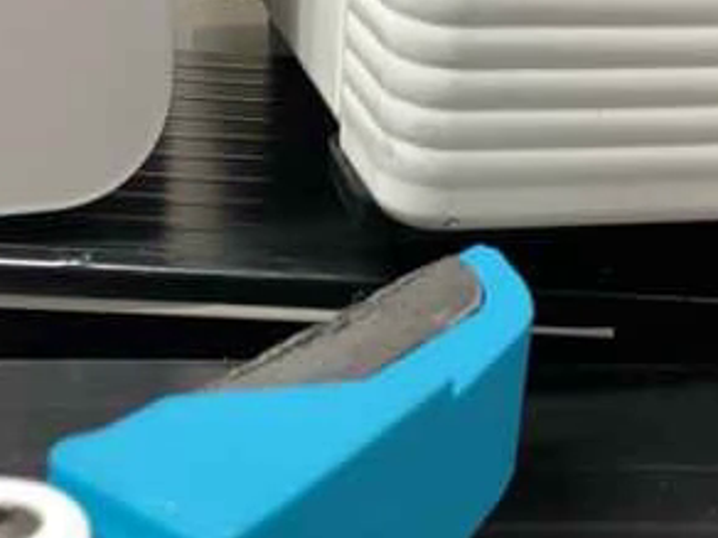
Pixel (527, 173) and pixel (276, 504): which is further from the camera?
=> pixel (527, 173)
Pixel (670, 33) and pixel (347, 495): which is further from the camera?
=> pixel (670, 33)
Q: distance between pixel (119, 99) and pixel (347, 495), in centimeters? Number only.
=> 19.4
